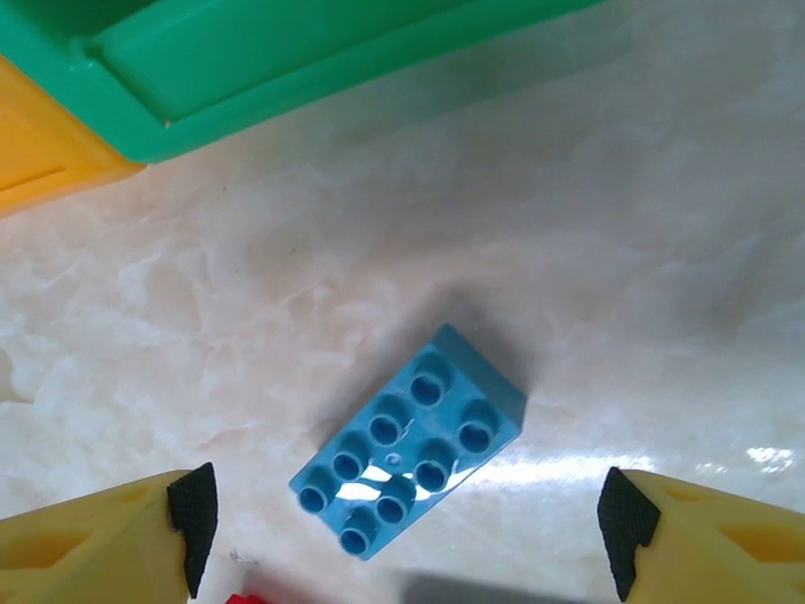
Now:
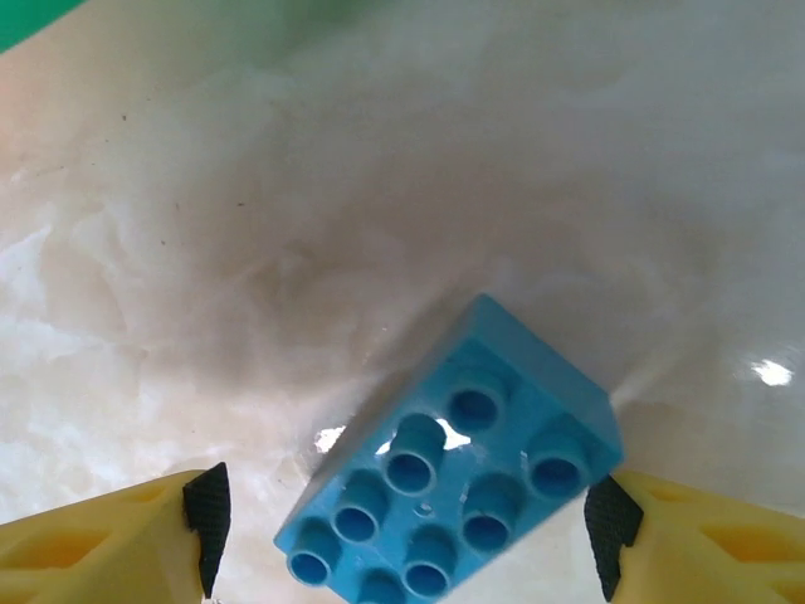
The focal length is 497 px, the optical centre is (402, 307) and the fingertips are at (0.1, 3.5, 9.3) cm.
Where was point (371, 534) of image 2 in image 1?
[357, 474]
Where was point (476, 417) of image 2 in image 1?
[428, 396]
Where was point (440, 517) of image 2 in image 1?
[403, 467]
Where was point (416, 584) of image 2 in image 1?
[383, 513]
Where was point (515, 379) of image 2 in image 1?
[453, 373]
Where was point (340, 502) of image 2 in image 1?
[337, 451]
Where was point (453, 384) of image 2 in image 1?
[415, 374]
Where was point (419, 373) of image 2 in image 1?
[397, 371]
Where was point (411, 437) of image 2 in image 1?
[387, 407]
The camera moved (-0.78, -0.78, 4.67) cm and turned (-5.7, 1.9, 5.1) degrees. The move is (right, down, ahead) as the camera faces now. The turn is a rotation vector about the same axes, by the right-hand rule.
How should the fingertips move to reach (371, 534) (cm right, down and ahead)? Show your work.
Same point in image 1: (357, 474)
Lens distortion: small
Without the rotation = (357, 474) rotated by (5.7, -1.9, -5.1) degrees = (354, 425)
Shift in y = 425 - 534 = -109 px
Pixels from centre = 425 - 307 = 118 px
Depth = (focal length * move down - pixels from centre * move ahead) / shift = (497 * (-0.78) - 118 * 4.67) / (-109) = (-387.66 - 551.06) / (-109) = -938.72 / (-109) = 8.6 cm
Right of the camera = (x - centre x) * depth / focal length = (371 - 402) * 8.6 / 497 = -0.5 cm
Down from the camera = (y - centre y) * depth / focal length = (534 - 307) * 8.6 / 497 = 3.9 cm
From the fingertips = (right, down, depth) - fingertips = (-0.5, 3.9, 8.6) - (0.1, 3.5, 9.3) = (-0.6, 0.4, -0.7) cm
Would closing now pinch that exact spot? yes
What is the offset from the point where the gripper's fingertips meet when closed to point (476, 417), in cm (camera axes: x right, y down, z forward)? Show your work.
Same point in image 1: (428, 396)
Lens distortion: small
Without the rotation = (428, 396) rotated by (5.7, -1.9, -5.1) degrees = (417, 344)
Shift in y = 344 - 417 = -73 px
Pixels from centre = 344 - 307 = 37 px
Depth = (focal length * move down - pixels from centre * move ahead) / shift = (497 * (-0.78) - 37 * 4.67) / (-73) = (-387.66 - 172.79) / (-73) = -560.45 / (-73) = 7.7 cm
Right of the camera = (x - centre x) * depth / focal length = (476 - 402) * 7.7 / 497 = 1.1 cm
Down from the camera = (y - centre y) * depth / focal length = (417 - 307) * 7.7 / 497 = 1.7 cm
From the fingertips = (right, down, depth) - fingertips = (1.1, 1.7, 7.7) - (0.1, 3.5, 9.3) = (1.0, -1.8, -1.6) cm
Would closing now pinch that exact spot? no
